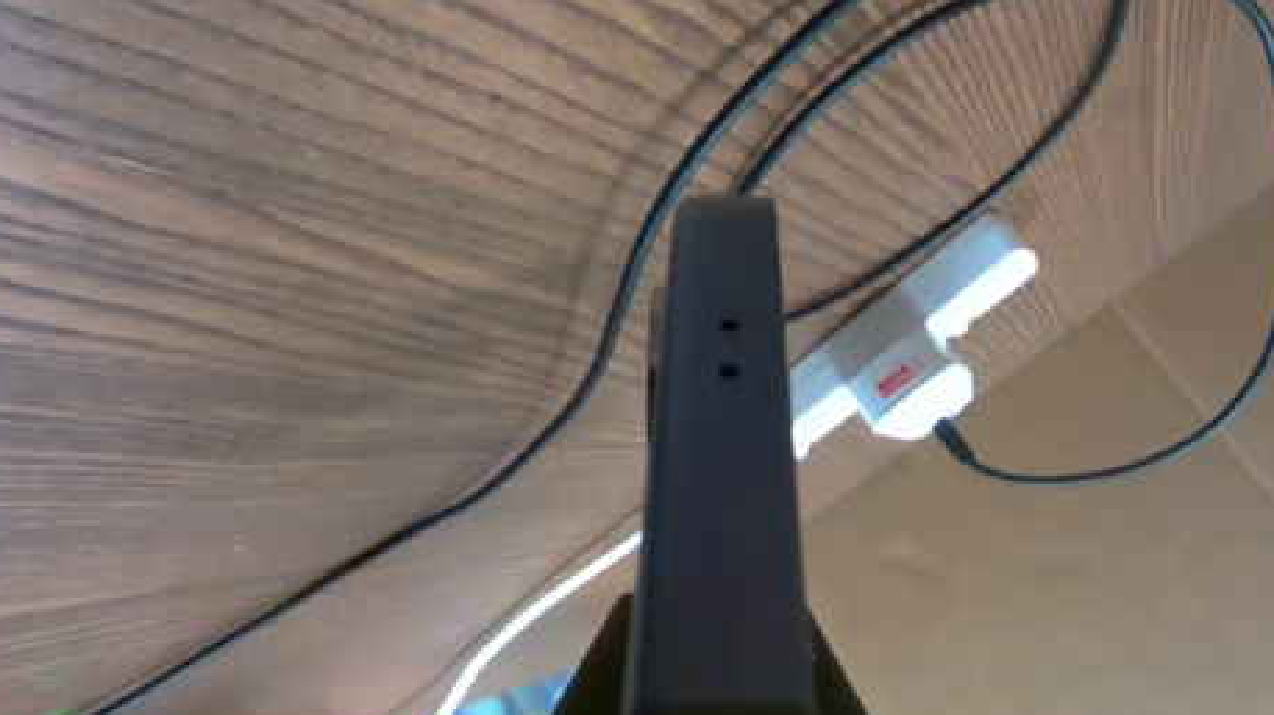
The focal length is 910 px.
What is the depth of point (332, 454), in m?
0.279
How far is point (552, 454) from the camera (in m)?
0.376
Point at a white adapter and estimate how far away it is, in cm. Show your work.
Pixel: (880, 374)
Edge pixels: (874, 303), (959, 410)
Size in pixels = sqrt((959 - 874)^2 + (410 - 303)^2) = 137 px
True size: about 6.7 cm
Distance from the camera = focal length * true size / size in pixels = 910 * 6.7 / 137 = 44.5 cm
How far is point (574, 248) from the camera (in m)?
0.258
